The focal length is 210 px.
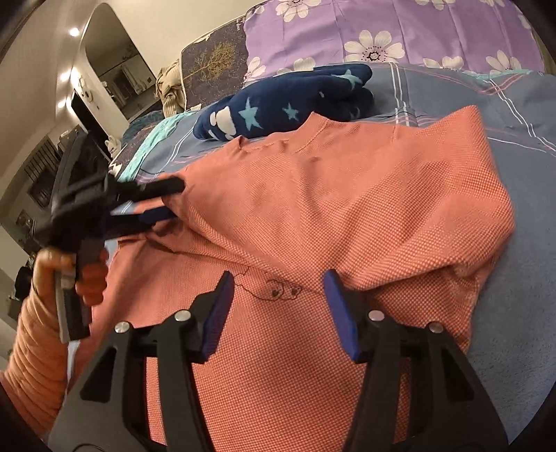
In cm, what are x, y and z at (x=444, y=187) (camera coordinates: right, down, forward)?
(10.7, -2.1, 10.5)

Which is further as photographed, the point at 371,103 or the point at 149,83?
the point at 149,83

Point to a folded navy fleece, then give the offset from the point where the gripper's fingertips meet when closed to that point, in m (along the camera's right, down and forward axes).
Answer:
[288, 104], offset (0.011, -0.195, 0.130)

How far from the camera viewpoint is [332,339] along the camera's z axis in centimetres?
9.3

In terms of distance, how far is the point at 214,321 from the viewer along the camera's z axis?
80mm

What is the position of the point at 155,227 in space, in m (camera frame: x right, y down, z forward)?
(-0.153, 0.009, 0.232)

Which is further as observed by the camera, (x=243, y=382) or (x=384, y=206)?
(x=384, y=206)

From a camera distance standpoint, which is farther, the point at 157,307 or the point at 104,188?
the point at 157,307

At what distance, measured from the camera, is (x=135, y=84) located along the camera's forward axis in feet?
7.975

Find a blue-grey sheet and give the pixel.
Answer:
(451, 93)

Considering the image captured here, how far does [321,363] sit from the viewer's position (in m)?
0.086

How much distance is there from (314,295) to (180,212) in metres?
0.152

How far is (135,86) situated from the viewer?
8.053 ft

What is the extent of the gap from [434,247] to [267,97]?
0.965 ft

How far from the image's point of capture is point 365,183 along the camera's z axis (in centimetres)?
13.9

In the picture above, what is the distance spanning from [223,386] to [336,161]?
0.616 feet

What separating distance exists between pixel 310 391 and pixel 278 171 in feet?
0.566

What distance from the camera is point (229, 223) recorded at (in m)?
0.170

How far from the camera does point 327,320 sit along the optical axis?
10.0 cm

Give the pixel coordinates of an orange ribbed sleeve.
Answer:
(31, 344)
